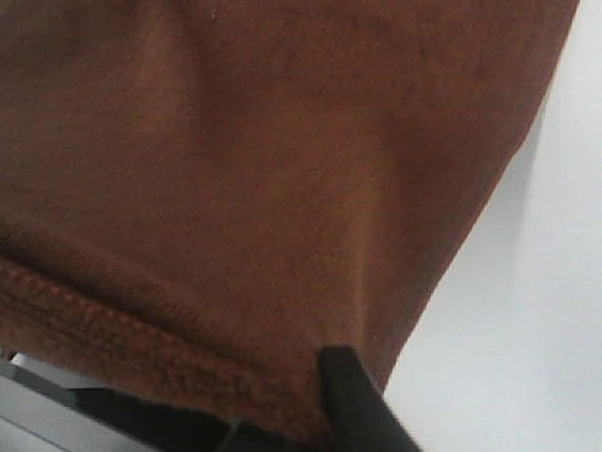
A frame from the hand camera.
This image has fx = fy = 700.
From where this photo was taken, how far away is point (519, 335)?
Relative to the camera, point (519, 335) sits at a depth of 13.7 inches.

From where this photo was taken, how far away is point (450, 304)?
Relative to the camera, point (450, 304) sits at a depth of 14.3 inches.

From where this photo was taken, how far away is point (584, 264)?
Relative to the camera, point (584, 264) sits at a depth of 13.5 inches.

